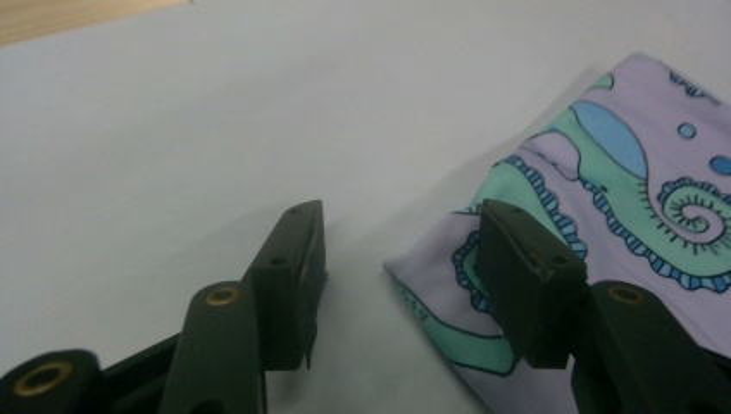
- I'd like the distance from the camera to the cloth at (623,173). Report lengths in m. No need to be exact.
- Its depth is about 0.13 meters.
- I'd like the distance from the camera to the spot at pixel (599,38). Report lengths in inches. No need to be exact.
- Maybe 7 inches.
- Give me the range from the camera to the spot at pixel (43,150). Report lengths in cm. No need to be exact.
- Roughly 11 centimeters from the viewpoint.
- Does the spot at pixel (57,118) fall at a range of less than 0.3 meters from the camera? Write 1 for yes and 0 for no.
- 1
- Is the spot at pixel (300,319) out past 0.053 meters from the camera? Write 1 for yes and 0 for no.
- 1
